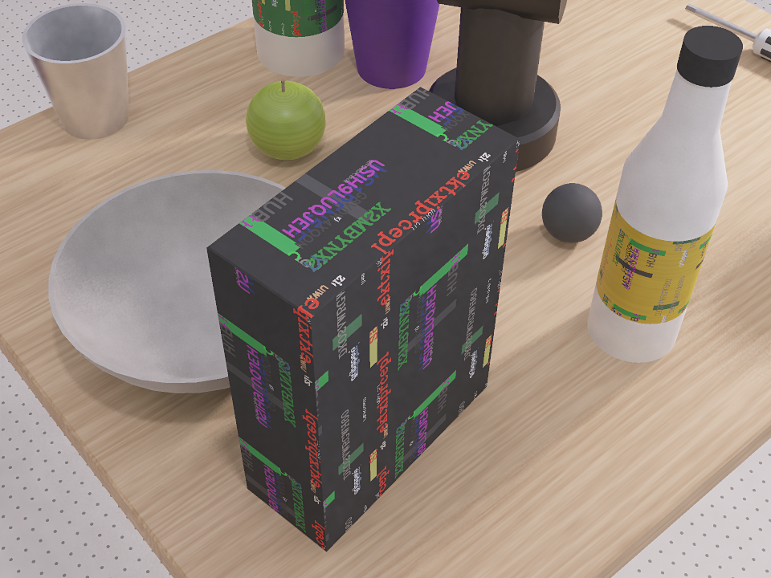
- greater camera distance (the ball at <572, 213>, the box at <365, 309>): the ball
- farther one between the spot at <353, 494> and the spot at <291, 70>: the spot at <291, 70>
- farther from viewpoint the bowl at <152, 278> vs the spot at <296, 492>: the bowl at <152, 278>
